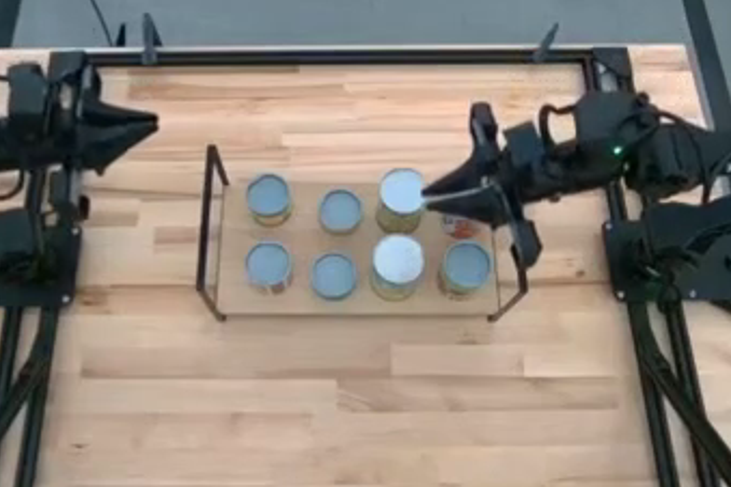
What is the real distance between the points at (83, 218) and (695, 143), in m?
0.621
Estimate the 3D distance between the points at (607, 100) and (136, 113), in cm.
46.2
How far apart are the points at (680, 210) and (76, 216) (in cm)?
74.3
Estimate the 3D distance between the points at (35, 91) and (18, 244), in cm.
34.4
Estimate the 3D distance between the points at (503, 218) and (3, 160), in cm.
51.1
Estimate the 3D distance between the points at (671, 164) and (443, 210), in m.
0.235
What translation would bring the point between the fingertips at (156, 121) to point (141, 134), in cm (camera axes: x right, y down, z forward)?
-1.4, 1.3, -0.6
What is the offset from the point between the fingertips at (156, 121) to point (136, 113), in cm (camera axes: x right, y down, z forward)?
-1.9, -0.9, -0.1
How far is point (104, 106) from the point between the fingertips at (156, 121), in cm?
5.5
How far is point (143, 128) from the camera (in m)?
0.688
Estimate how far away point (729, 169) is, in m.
0.709
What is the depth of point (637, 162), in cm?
68.4
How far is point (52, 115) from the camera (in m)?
0.684
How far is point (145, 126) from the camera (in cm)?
68.9
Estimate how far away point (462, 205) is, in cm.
71.5
